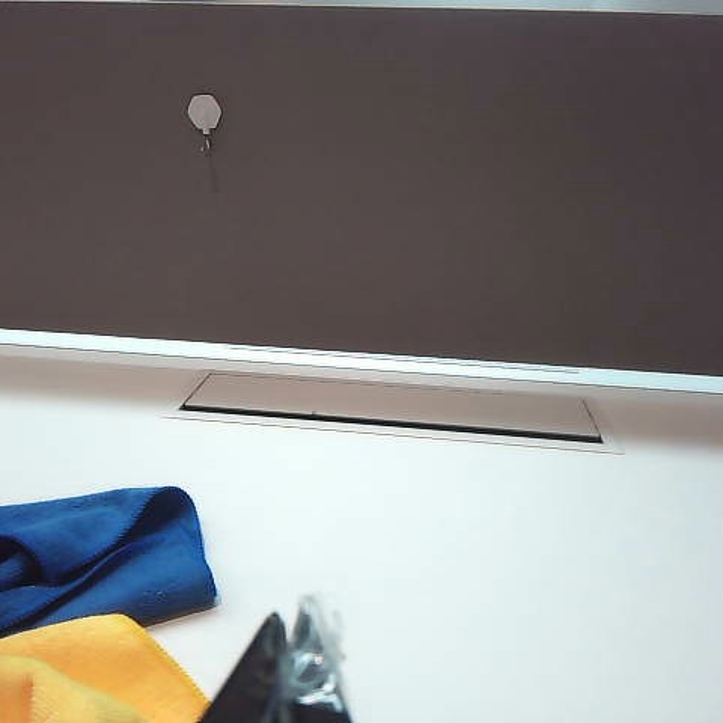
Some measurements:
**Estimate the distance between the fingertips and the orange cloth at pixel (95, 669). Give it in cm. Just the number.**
25.8

